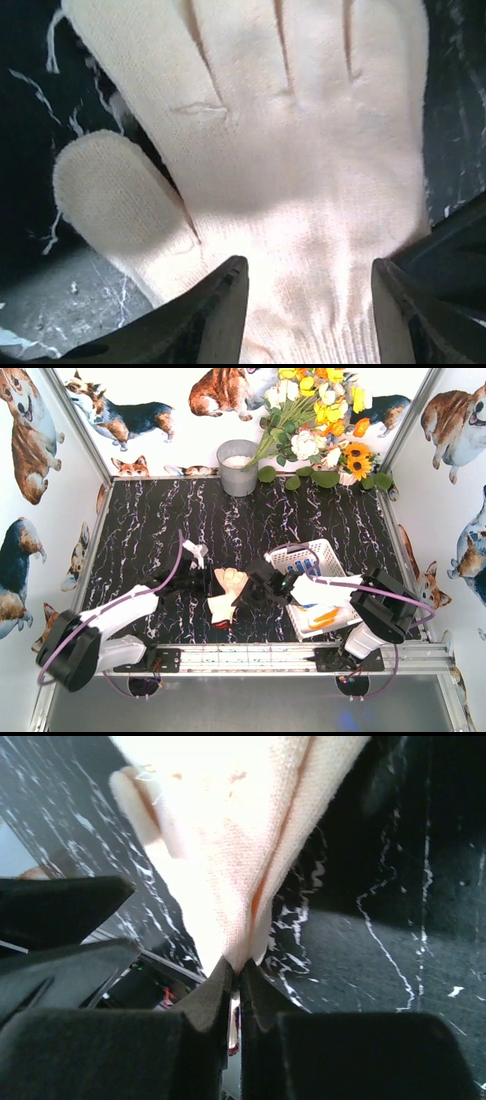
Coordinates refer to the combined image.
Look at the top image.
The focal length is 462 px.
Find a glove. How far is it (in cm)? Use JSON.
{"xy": [262, 159], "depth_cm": 17.3}
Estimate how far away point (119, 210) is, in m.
0.16
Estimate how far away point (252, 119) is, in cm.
17.0
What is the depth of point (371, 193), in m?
0.18
